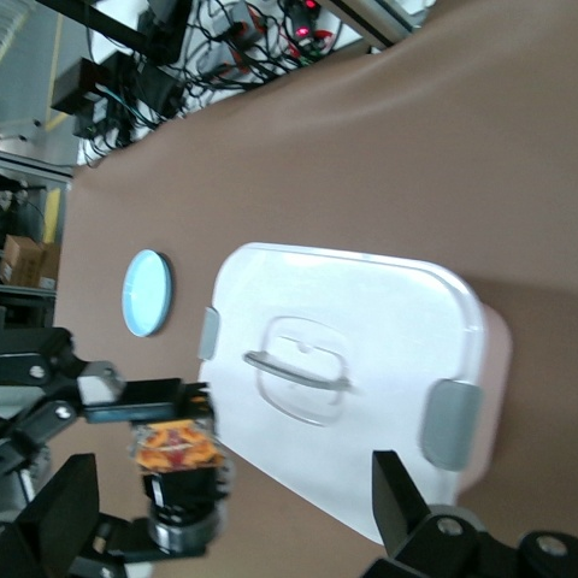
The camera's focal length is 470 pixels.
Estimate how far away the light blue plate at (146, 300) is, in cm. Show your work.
Physical size ≈ 18.7 cm
Edge pixels: (142, 336), (151, 250)
Size in pixels = √((151 - 142)² + (336 - 250)²) = 86 px
Distance from the camera = focal length × physical size / size in pixels = 470 × 18.7 / 86 = 102.2 cm
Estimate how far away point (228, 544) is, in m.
0.740
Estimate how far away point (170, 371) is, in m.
0.928
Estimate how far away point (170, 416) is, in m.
0.246
